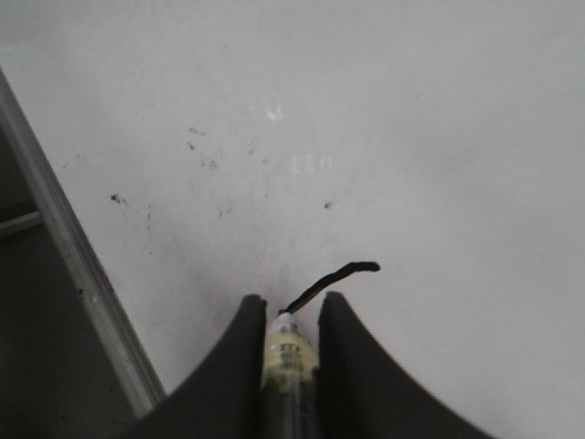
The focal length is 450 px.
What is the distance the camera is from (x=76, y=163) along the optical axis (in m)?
0.263

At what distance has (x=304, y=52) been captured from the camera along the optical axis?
20.4 centimetres

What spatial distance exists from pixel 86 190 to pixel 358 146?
162mm

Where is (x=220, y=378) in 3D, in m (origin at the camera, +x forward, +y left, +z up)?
(0.076, 0.013, -0.028)

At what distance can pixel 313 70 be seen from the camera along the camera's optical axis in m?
0.200

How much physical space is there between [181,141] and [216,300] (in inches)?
3.27

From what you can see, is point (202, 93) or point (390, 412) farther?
point (202, 93)

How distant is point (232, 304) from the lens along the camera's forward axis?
20.4cm

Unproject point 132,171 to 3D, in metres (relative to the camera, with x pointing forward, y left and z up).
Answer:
(0.242, 0.089, 0.021)

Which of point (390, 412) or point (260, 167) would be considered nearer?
point (390, 412)

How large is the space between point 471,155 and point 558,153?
2.8cm

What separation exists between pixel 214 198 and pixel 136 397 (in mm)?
102

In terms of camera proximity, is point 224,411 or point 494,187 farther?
point 494,187

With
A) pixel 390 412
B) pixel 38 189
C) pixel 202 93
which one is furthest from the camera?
pixel 38 189

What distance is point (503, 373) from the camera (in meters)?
0.152

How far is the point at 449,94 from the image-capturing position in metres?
0.171

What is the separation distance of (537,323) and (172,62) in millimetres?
207

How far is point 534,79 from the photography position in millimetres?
159

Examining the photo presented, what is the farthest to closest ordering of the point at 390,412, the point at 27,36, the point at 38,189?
the point at 27,36, the point at 38,189, the point at 390,412

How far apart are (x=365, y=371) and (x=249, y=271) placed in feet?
0.423

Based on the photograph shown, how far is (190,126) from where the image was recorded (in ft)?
0.749

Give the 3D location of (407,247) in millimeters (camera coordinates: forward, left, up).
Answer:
(172, -43, -14)

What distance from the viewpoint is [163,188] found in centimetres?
23.1
